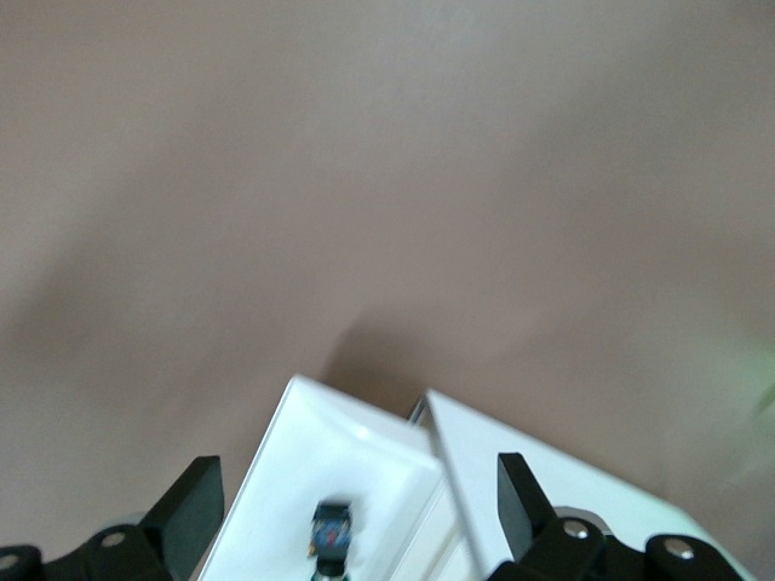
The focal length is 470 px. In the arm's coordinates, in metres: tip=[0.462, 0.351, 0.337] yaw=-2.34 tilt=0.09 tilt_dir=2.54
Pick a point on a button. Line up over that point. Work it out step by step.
Button: at (329, 530)
Spot straight below the gripper: (372, 284)
Offset right in the image ≈ -0.042 m
Offset up in the image ≈ -0.209 m
Image right, in the arm's axes = (cos(yaw), sin(yaw)) = (cos(-2.34), sin(-2.34)) = (-0.696, -0.718)
Image up, in the arm's axes = (-sin(yaw), cos(yaw)) = (0.718, -0.696)
Move = offset right × image right + offset up × image up = -0.042 × (-0.696, -0.718) + (-0.209) × (0.718, -0.696) = (-0.121, 0.176) m
Target = tip + move = (0.462, 0.351) + (-0.121, 0.176) = (0.341, 0.527) m
Distance to move = √((-0.121)² + 0.176²) = 0.214 m
Already lined up (within 0.02 m)? 0.214 ≥ 0.02, so no
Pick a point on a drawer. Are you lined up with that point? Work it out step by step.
Drawer: at (365, 442)
Spot straight below the gripper: (372, 284)
Offset right in the image ≈ -0.009 m
Offset up in the image ≈ -0.136 m
Image right, in the arm's axes = (cos(yaw), sin(yaw)) = (cos(-2.34), sin(-2.34)) = (-0.696, -0.718)
Image up, in the arm's axes = (-sin(yaw), cos(yaw)) = (0.718, -0.696)
Move = offset right × image right + offset up × image up = -0.009 × (-0.696, -0.718) + (-0.136) × (0.718, -0.696) = (-0.091, 0.101) m
Target = tip + move = (0.462, 0.351) + (-0.091, 0.101) = (0.371, 0.452) m
Distance to move = √((-0.091)² + 0.101²) = 0.136 m
Lined up (within 0.02 m)? 0.136 ≥ 0.02, so no
